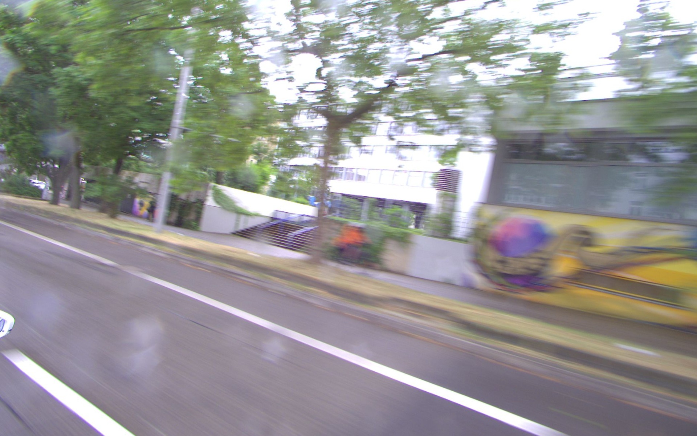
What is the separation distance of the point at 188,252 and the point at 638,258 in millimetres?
13041

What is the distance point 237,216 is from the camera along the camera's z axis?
88.2ft

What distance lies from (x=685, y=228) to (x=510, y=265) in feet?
15.2

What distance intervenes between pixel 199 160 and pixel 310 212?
20357mm

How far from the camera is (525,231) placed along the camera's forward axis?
40.4 ft

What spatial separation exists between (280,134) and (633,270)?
37.4 feet

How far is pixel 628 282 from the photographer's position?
10.4 metres

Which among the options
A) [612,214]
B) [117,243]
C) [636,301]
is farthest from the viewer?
[117,243]

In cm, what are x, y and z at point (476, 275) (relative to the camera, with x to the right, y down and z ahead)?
(467, 169, 1329)

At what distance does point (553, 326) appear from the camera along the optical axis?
7064 millimetres

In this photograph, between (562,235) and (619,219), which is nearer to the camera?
(619,219)

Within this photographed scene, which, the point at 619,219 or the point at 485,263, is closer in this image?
the point at 619,219

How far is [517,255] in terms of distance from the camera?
12.4 m

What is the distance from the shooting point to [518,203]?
1286cm

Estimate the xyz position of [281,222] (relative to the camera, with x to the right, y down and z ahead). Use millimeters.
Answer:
(-5353, -408, 28052)

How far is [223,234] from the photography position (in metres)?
24.5

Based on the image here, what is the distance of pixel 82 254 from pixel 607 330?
40.4ft

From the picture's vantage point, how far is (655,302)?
9859 mm

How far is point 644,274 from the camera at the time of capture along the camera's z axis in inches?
400

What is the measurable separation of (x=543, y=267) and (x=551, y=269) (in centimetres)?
26

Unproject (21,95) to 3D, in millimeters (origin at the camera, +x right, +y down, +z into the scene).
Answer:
(-17746, -6865, 19331)

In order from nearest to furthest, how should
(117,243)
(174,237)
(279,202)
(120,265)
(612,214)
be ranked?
(120,265)
(612,214)
(117,243)
(174,237)
(279,202)

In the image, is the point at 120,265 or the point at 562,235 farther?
the point at 562,235
